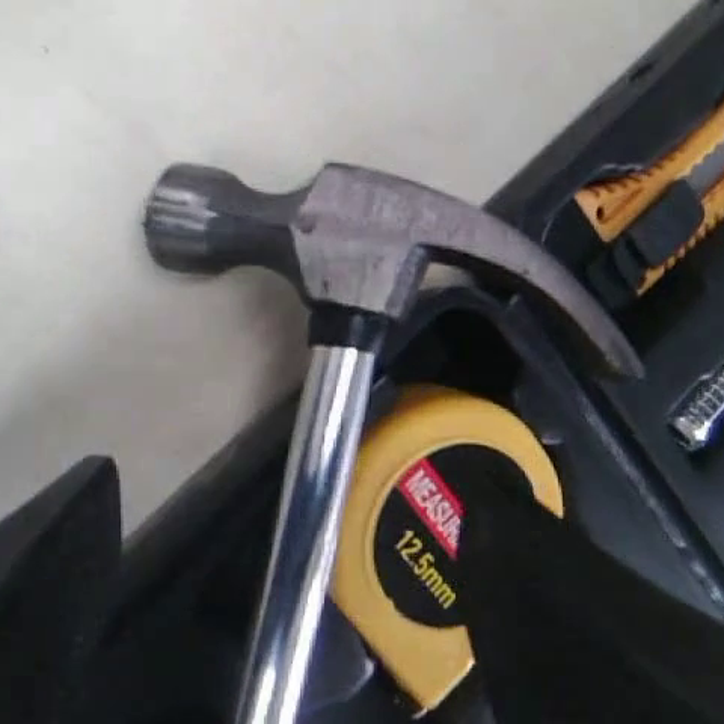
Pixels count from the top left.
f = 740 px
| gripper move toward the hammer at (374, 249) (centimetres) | right 2, up 4, forward 2 |
